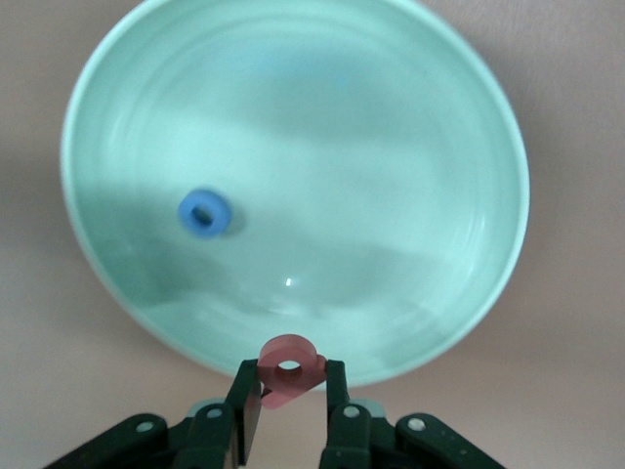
From where the picture was taken, point (380, 396) is about 0.253 m away.
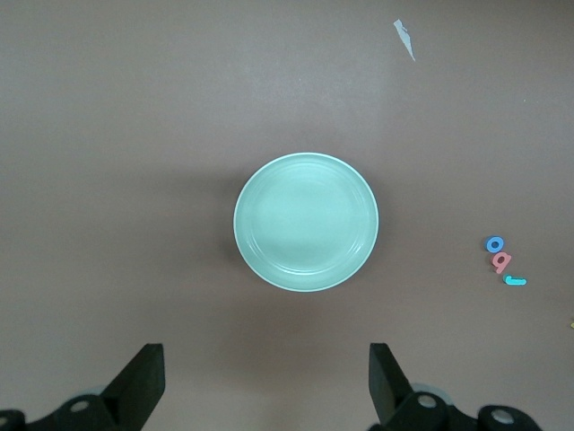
From where the picture was taken, point (537, 228) is about 0.511 m away.
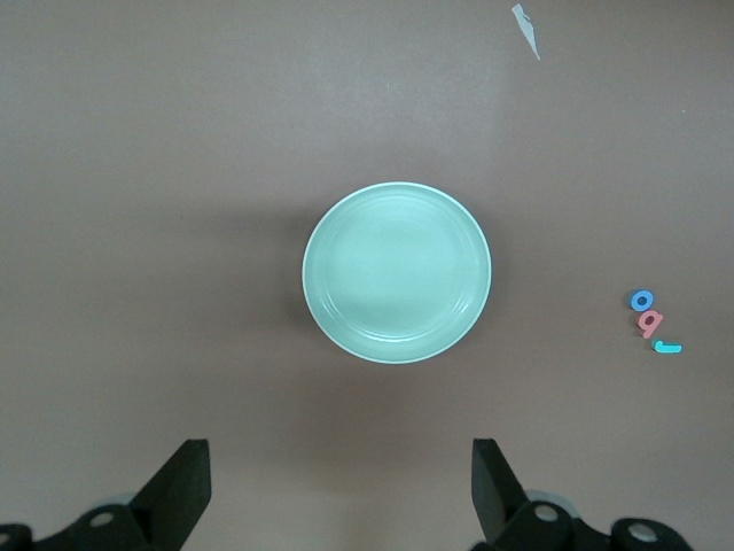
From where the picture was taken, point (57, 230) is about 0.469 m away.
